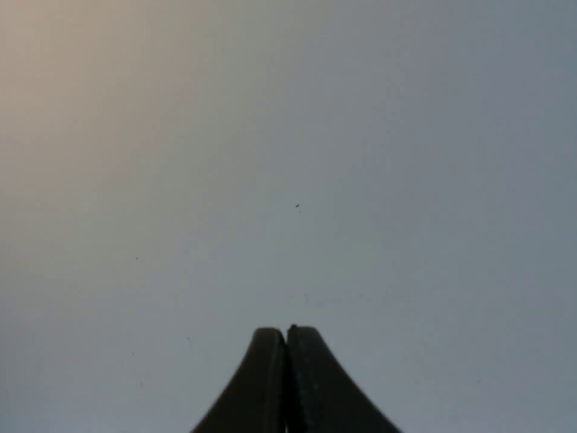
Range to the spot at column 493, row 147 (centimetres)? A rough figure will do. It's about 26 cm away.
Judging from the image, how far is the spot at column 318, row 364 from the spot at column 264, row 373 (centimetres)? A rough figure will do. Close to 1 cm.
How long would a straight line from the spot at column 243, row 376 to the spot at column 505, row 169 be (centimetres)? A rough figure will do. Roughly 20 cm in a straight line.
From the camera, how far is the spot at column 306, row 407 (centimetres)? A rough figure will do. 8 cm, roughly.
How far apart, point to point, are the spot at column 306, row 407 and the spot at column 493, row 147 (centimetres)? A rough figure will do. My estimate is 21 cm.
How far off is the spot at column 318, row 364 from whoever took this picture (centimetres)? A rough figure will do. About 10 cm.
quick check: the spot at column 505, row 169 or the spot at column 264, row 373 closer to cam? That would be the spot at column 264, row 373.
